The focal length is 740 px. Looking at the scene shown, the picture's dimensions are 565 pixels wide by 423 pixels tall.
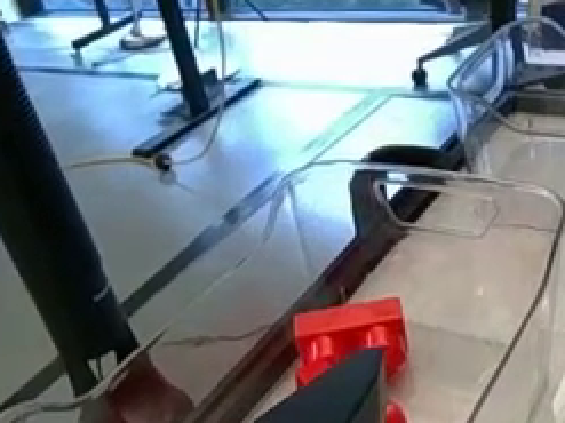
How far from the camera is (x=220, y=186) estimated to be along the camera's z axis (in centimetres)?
262.7

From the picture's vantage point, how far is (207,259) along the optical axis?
2243mm

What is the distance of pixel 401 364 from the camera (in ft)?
1.383

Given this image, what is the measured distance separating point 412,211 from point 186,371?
0.742ft

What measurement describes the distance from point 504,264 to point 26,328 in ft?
6.173

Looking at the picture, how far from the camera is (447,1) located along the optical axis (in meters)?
2.938

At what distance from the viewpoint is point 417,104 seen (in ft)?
9.535

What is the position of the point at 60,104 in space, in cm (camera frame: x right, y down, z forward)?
(-99.1, -48.5, 363.3)

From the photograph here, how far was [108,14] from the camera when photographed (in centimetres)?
389.9

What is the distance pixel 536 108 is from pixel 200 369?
41.8cm

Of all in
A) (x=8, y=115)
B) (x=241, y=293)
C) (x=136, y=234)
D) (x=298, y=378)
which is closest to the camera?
(x=298, y=378)

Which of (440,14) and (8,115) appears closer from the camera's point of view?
(8,115)

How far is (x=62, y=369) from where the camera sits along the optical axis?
1.946m

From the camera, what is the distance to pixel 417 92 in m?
2.992

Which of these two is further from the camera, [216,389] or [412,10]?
[412,10]

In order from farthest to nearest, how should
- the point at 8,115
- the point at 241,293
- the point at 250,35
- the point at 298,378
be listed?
the point at 250,35, the point at 8,115, the point at 241,293, the point at 298,378

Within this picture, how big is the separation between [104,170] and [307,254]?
8.184 ft

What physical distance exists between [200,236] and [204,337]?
192.5 cm

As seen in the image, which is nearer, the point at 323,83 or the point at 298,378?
the point at 298,378

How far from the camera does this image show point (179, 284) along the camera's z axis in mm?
2149

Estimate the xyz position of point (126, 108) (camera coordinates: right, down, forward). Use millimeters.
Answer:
(-656, -442, 3408)

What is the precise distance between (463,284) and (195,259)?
181.2 centimetres

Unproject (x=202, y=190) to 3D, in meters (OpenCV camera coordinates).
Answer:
(-0.260, -0.067, 2.617)
